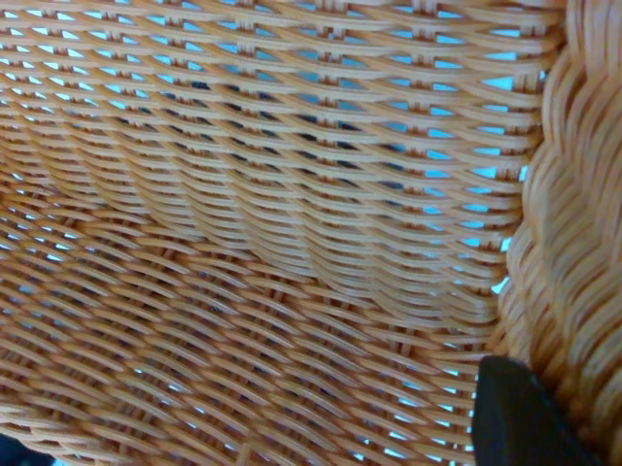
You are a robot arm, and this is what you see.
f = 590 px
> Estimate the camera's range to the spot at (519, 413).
Roughly 9.8 cm.
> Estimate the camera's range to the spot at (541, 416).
Roughly 9.6 cm.
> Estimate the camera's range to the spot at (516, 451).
Roughly 8.9 cm.
